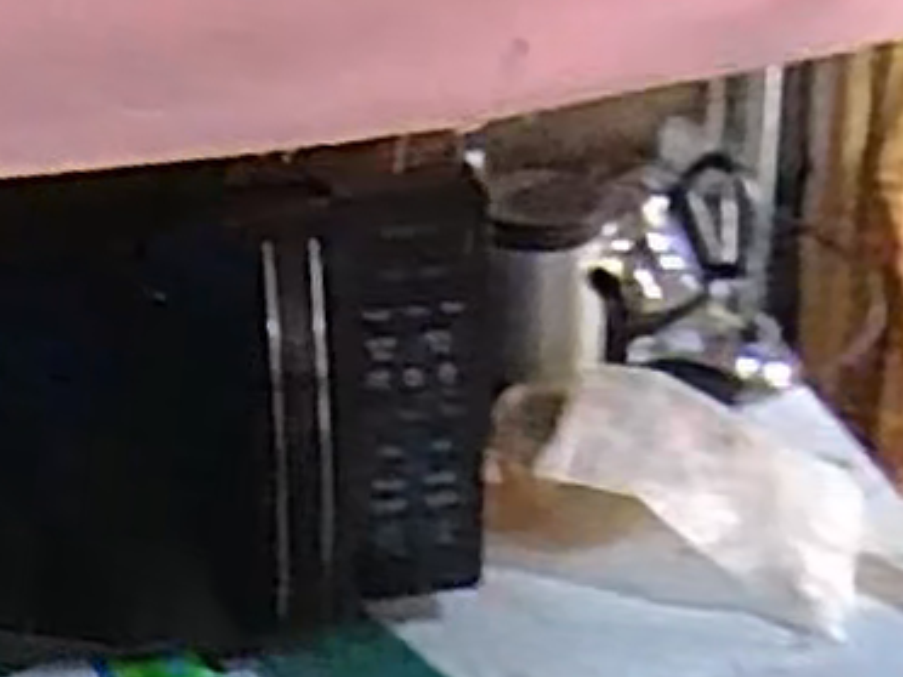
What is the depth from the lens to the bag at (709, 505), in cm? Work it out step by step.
Edge pixels: (492, 419), (866, 539)
Physical size across the view ~ 23.1 cm
Apparent size = sqrt((866 - 492)**2 + (539 - 419)**2) = 393 px
Focal length ~ 1740 px
Depth = focal length * physical size / apparent size = 1740 * 23.1 / 393 = 102.3 cm
